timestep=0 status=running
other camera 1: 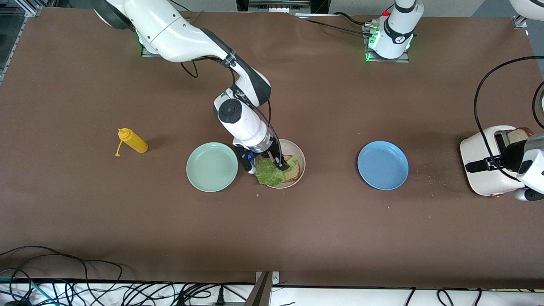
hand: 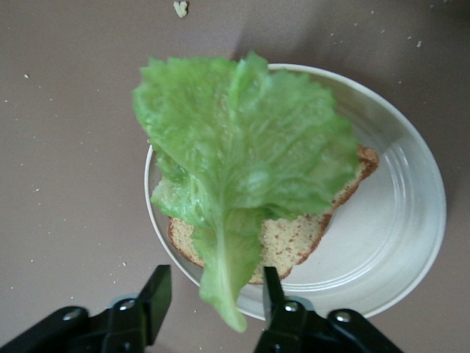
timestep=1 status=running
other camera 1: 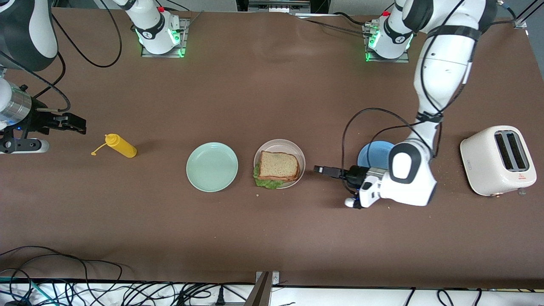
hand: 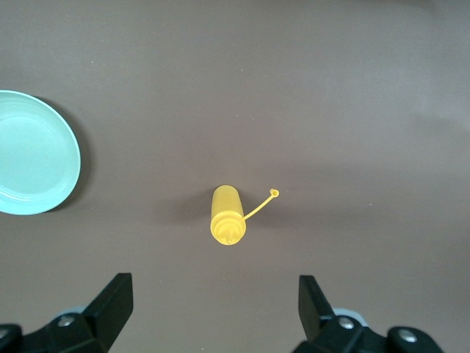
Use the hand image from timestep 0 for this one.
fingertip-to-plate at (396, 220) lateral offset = right: 4.5 inches
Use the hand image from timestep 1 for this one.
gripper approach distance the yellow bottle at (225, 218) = 8.0 inches
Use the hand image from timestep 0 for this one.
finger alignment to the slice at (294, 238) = right: 2.0 inches / up: 0.6 inches
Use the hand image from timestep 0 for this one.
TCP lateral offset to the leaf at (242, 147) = right: 0.5 inches
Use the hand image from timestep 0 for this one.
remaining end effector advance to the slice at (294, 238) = 1.3 inches
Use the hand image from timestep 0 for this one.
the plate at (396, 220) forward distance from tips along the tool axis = 0.8 inches
